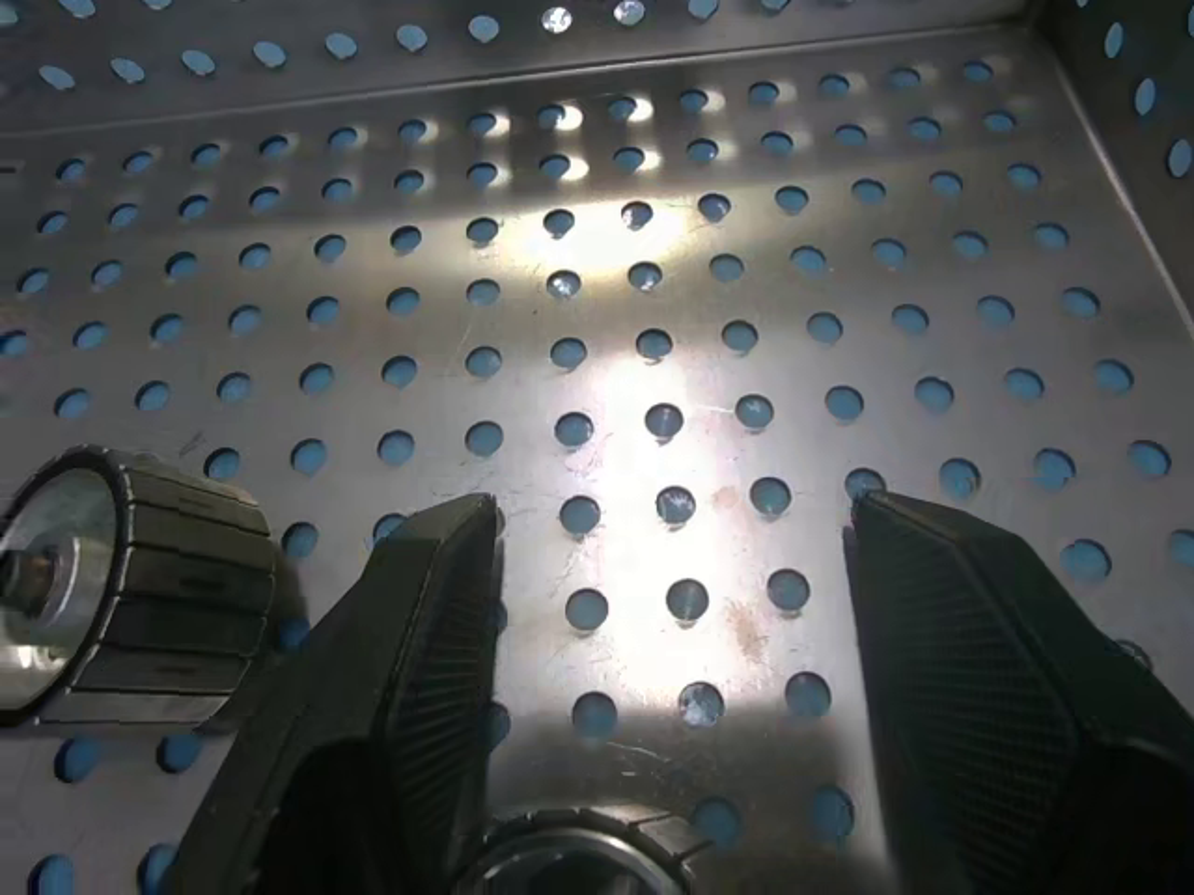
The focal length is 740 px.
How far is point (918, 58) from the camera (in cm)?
15.3
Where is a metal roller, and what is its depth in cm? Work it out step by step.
Position in the image: (135, 560)
Opposite edges: (137, 457), (137, 724)
Size in the image = 724 − 457 = 267 px
Real size ≈ 3.3 cm
Distance from the camera = focal length × real size ÷ size in the image = 740 × 3.3 ÷ 267 = 9.1 cm
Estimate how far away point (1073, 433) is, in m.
0.112
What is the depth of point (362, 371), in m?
0.128
